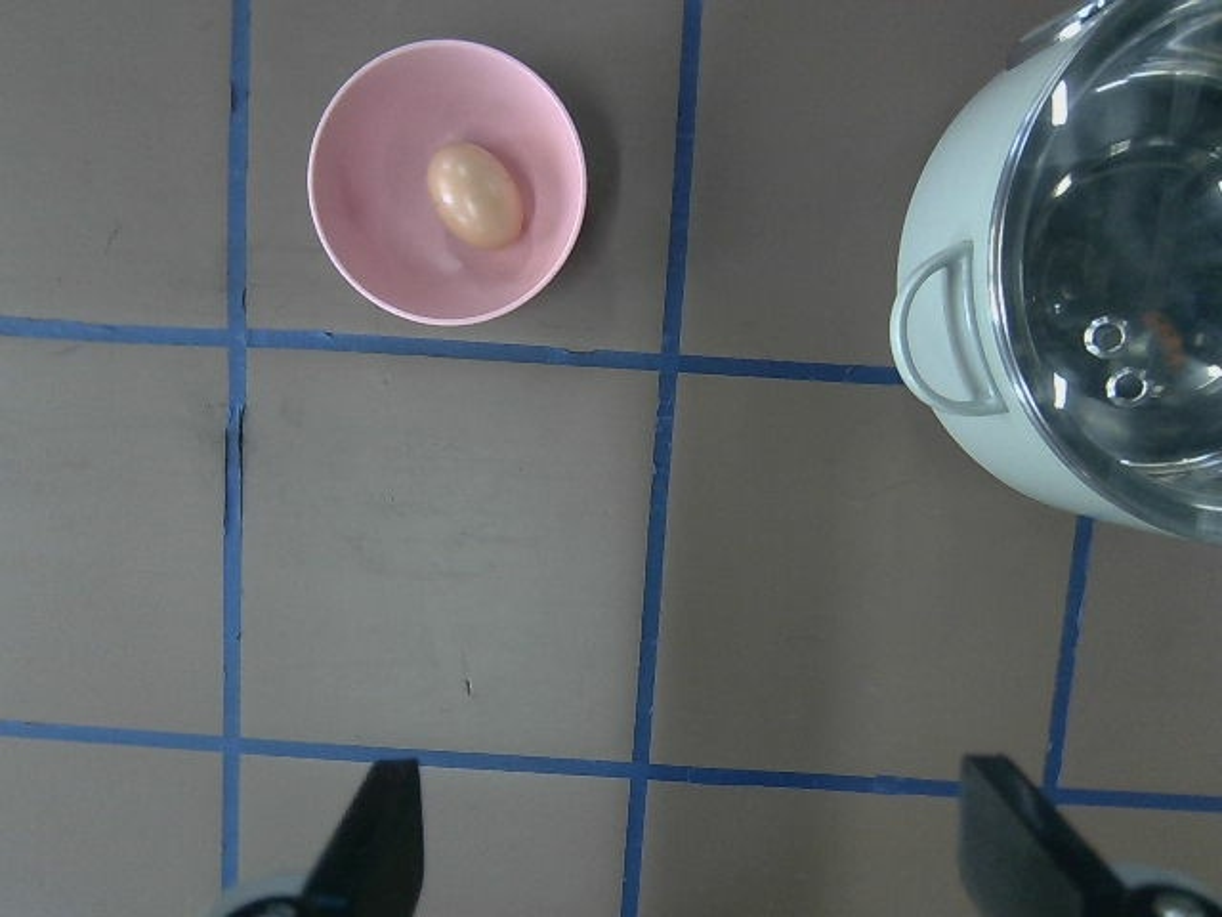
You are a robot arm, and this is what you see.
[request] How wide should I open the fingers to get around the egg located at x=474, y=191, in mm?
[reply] 42 millimeters
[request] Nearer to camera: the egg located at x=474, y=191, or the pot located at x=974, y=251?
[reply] The pot
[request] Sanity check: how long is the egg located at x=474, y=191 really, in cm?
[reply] 6 centimeters
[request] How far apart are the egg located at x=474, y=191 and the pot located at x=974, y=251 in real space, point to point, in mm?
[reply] 249 millimeters
